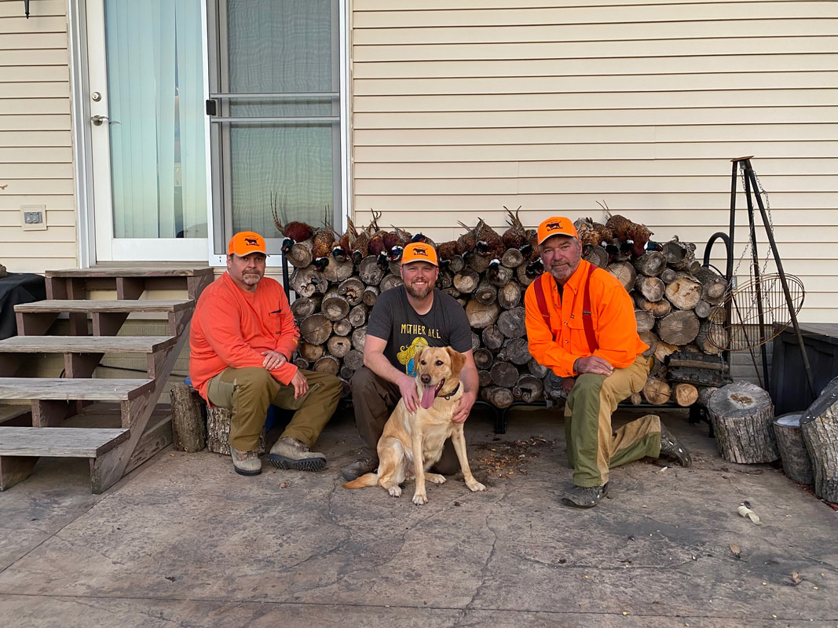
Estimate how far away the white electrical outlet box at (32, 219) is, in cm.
556.2
